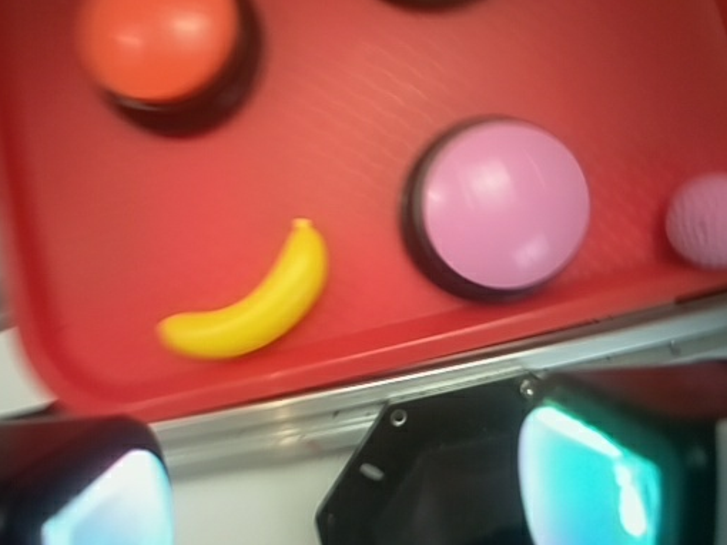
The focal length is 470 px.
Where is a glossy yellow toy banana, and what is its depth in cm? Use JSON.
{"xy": [250, 303], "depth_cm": 21.6}
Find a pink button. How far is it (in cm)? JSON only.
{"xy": [502, 206], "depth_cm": 19.8}
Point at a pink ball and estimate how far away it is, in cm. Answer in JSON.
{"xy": [716, 217], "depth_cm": 20.1}
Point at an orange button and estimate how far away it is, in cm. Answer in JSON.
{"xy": [158, 29], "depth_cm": 19.9}
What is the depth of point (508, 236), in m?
0.199
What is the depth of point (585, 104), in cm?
23.0
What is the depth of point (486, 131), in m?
0.199
